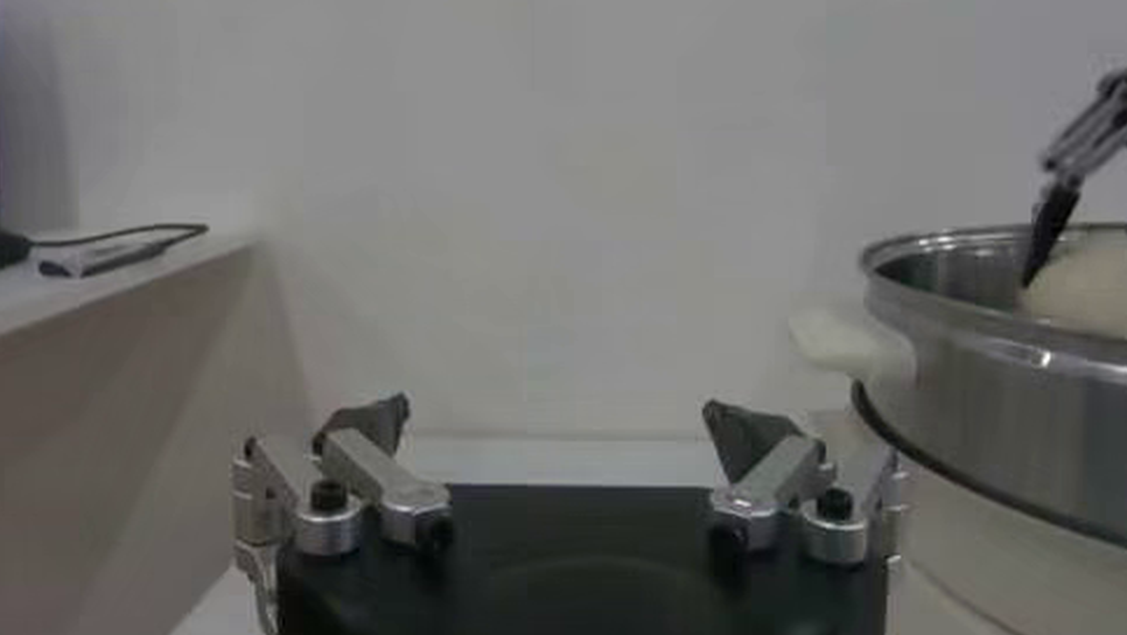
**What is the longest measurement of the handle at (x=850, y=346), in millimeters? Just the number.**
62

